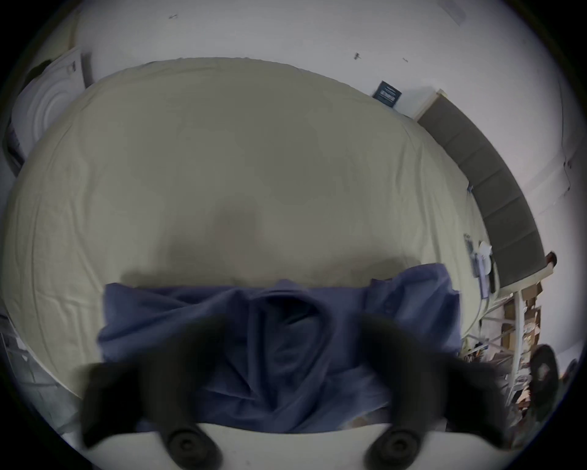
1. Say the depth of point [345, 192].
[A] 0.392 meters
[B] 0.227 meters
B
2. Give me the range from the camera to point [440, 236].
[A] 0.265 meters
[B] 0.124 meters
A
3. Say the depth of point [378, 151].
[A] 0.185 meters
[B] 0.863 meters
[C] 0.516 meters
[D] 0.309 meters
D
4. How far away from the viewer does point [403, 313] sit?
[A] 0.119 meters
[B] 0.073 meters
A
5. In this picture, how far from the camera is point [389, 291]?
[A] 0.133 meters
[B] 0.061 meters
A
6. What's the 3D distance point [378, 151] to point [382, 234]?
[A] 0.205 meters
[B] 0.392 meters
A
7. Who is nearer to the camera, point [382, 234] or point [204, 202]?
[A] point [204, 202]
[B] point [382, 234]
A
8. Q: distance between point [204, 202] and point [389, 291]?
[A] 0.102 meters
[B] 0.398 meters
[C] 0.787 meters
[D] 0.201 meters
D
